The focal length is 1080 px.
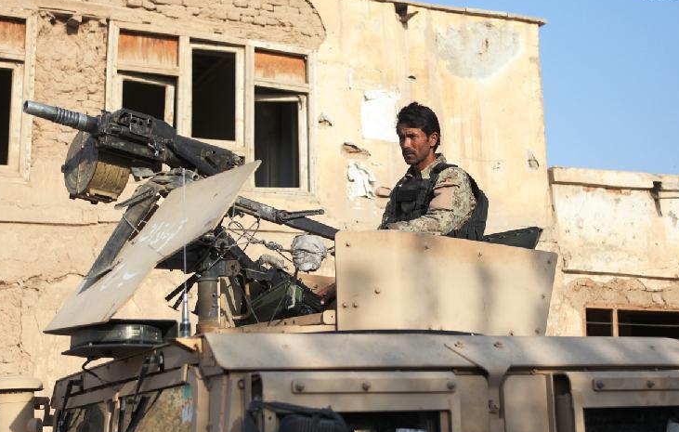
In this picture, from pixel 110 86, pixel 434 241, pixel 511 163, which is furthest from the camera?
pixel 511 163

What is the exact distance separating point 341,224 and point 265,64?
1.89 meters

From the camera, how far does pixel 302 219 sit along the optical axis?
16.5 ft

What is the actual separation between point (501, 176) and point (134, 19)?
178 inches

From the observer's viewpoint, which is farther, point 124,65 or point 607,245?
point 607,245

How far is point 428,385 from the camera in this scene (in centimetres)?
349

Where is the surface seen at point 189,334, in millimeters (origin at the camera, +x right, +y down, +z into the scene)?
(-512, 407, 3700)

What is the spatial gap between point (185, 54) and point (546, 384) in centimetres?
796

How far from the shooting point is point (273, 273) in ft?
16.5

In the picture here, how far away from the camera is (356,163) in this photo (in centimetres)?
1166

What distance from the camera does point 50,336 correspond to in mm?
9813

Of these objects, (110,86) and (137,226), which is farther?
(110,86)

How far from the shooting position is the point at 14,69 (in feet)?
34.1

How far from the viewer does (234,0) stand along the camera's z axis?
11.4 metres

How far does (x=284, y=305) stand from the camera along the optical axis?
4.79m

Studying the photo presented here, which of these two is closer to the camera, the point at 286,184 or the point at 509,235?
the point at 509,235

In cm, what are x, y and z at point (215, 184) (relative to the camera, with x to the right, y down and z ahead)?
(-50, -13, 440)

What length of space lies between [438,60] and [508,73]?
0.92 m

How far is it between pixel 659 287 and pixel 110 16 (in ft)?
23.5

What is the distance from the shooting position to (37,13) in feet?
34.3

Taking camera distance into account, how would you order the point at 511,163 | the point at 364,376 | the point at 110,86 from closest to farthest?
1. the point at 364,376
2. the point at 110,86
3. the point at 511,163

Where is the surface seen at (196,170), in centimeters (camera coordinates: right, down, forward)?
(-67, -21, 510)

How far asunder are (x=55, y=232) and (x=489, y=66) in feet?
17.9
